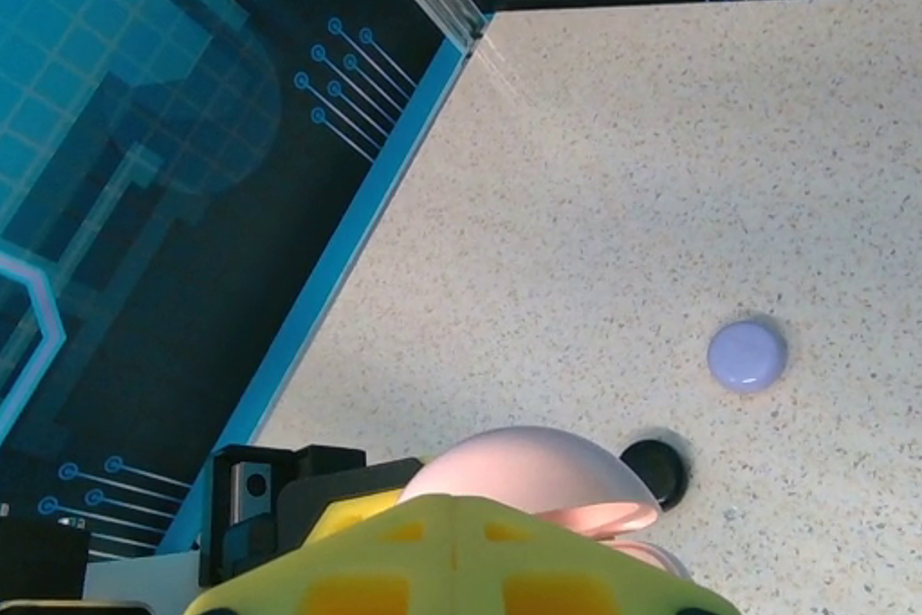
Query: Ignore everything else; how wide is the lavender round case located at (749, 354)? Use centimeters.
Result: 4.8 centimeters
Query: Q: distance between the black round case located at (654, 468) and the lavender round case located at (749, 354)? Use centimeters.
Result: 9.9 centimeters
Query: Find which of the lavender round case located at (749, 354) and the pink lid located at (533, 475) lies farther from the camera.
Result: the lavender round case
